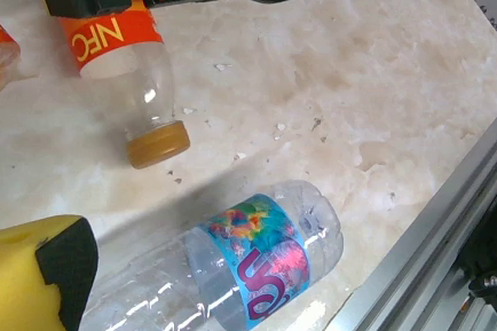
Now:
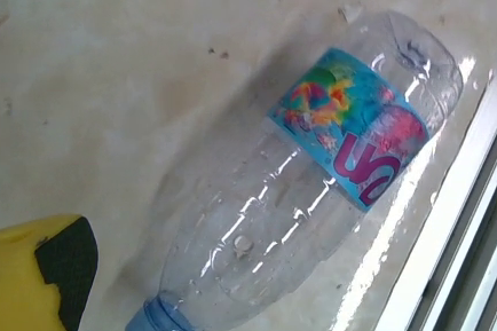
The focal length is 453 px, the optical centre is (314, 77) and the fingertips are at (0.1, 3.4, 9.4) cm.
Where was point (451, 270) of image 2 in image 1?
out of view
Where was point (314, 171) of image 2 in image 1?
[222, 271]
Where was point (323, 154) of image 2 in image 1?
[232, 257]
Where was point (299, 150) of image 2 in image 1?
[215, 250]
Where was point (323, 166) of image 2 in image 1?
[229, 267]
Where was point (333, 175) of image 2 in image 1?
[235, 277]
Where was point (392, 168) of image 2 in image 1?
[277, 290]
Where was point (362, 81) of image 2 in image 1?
[274, 216]
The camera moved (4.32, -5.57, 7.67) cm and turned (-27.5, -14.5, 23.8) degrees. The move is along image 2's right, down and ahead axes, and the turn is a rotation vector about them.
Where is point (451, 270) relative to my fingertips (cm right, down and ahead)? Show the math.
Match in image 1: out of view, so can't triangulate
Depth by eye ≈ 26.8 cm
Right of the camera ≈ 8.2 cm
Down from the camera ≈ 11.6 cm
Offset = (right, down, depth) − fingertips = (8.2, 11.6, 26.8) − (0.1, 3.4, 9.4) = (8.1, 8.2, 17.4) cm
Between the fingers? no
